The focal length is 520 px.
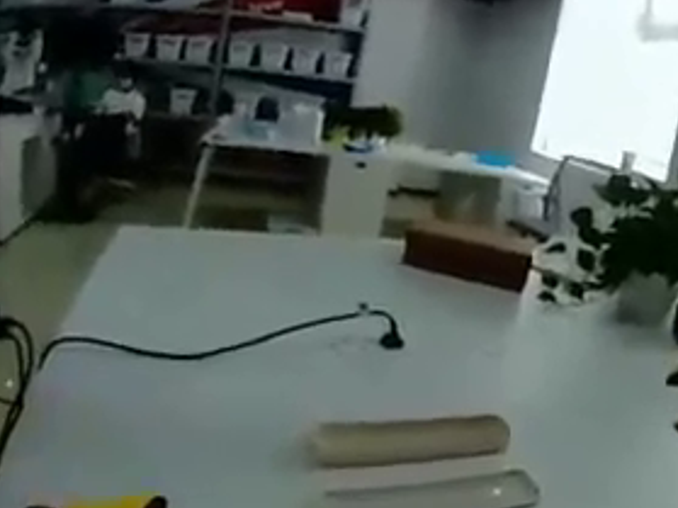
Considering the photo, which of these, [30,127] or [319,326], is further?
[30,127]

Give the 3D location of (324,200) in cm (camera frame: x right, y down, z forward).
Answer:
(-9.7, -33.5, 324.3)

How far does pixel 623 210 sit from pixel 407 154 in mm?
2654

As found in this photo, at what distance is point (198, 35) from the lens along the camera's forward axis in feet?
17.707

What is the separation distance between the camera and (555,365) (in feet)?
2.613

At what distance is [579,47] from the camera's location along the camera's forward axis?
404.5 cm

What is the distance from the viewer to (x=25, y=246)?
10.607 ft

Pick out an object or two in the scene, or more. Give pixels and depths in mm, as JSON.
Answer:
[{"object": "plant", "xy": [654, 244], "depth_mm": 977}, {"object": "beige cutlery case", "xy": [407, 438], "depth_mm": 567}]

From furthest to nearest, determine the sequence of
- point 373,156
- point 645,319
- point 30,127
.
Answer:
point 30,127 → point 373,156 → point 645,319

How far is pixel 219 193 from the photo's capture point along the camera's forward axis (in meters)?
4.892

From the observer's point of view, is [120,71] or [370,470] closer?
[370,470]

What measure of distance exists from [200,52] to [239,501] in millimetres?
5748

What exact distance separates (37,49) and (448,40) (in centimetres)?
459.0

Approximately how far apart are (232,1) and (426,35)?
236.2 centimetres

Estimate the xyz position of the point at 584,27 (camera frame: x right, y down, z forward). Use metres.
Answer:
(2.143, -2.120, 3.993)

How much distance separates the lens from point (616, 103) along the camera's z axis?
3.564m

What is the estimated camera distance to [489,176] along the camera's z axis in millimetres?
3638

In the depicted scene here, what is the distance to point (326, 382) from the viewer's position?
0.693 meters
